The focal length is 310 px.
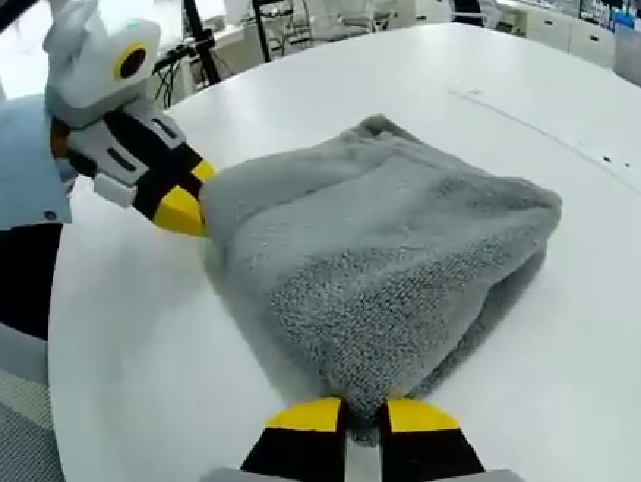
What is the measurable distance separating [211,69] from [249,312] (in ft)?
2.812

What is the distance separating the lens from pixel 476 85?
1.216 ft

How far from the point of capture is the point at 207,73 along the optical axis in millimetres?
786

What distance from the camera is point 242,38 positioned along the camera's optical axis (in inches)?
70.91

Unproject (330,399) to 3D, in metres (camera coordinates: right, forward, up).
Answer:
(0.003, 0.105, -0.059)

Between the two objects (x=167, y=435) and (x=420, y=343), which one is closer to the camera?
(x=420, y=343)

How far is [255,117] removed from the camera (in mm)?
402

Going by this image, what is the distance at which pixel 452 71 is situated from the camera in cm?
42.5

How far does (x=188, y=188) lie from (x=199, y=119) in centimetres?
32.0

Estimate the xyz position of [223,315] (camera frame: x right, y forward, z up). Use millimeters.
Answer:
(-64, 191, -47)

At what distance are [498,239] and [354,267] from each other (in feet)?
0.233

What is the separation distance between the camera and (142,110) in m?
0.202

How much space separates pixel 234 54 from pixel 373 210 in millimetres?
2502

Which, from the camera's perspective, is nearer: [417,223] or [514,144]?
[417,223]

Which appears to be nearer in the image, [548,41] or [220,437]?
[220,437]

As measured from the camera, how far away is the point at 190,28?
2.158 feet

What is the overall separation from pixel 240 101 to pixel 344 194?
37.8cm

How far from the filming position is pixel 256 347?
0.171m

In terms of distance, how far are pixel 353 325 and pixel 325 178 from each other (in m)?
0.112

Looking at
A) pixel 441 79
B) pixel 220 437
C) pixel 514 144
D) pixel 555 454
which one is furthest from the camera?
pixel 441 79

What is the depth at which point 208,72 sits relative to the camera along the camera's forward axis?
78.1 cm

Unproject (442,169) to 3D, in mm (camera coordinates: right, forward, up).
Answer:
(78, 186, 48)

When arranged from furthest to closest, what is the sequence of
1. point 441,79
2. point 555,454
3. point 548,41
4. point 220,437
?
point 548,41, point 441,79, point 220,437, point 555,454
